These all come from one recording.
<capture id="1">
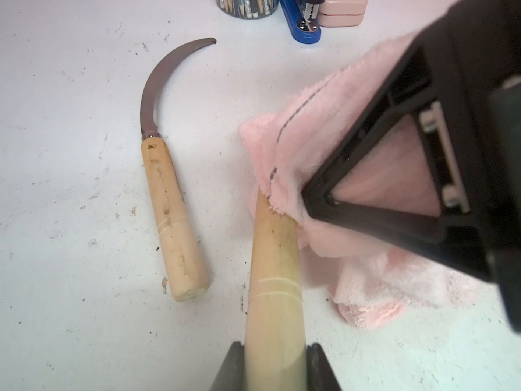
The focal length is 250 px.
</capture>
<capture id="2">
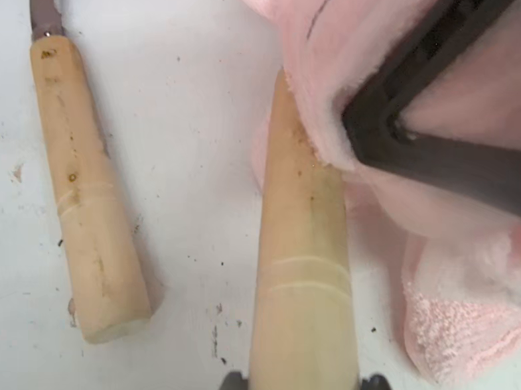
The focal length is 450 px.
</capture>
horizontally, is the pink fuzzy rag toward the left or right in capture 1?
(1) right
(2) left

1

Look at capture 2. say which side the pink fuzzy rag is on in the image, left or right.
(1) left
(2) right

2

